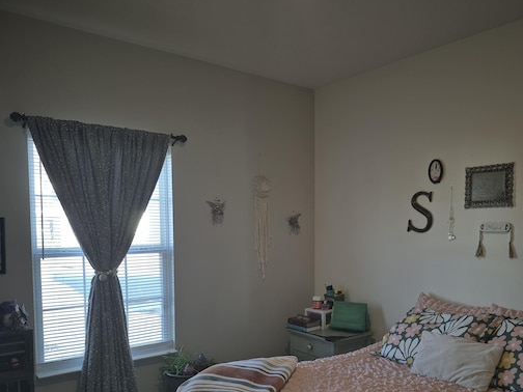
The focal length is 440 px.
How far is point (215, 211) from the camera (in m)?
3.46
